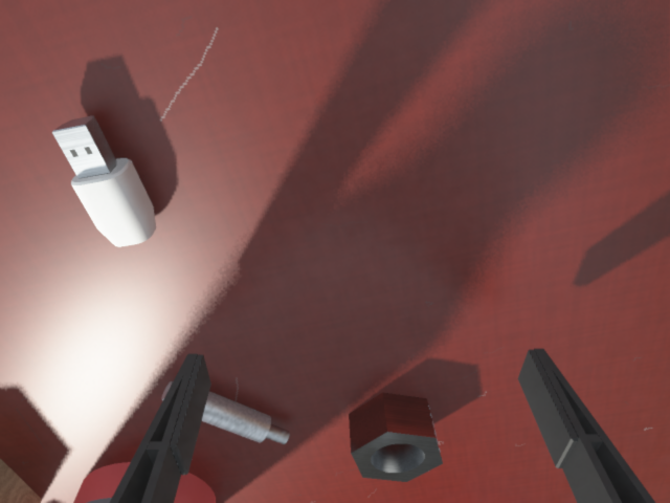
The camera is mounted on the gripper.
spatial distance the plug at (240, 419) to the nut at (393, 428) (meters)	0.057
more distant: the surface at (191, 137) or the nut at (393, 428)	nut at (393, 428)
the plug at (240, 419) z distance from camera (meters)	0.165
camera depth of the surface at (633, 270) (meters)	0.139
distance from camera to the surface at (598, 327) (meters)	0.154
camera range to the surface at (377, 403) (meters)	0.169
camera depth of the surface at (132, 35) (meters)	0.097
